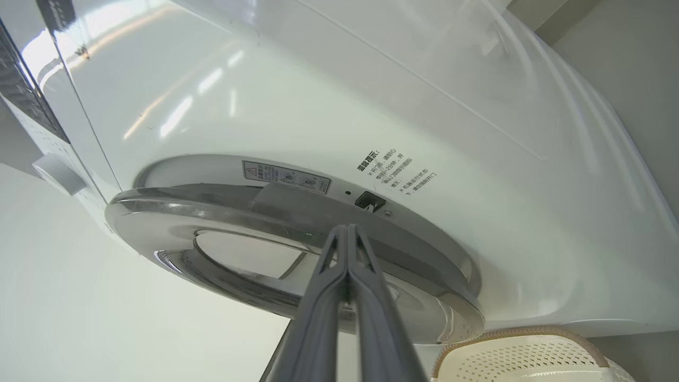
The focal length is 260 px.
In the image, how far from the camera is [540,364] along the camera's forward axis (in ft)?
1.196

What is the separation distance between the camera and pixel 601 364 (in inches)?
12.50
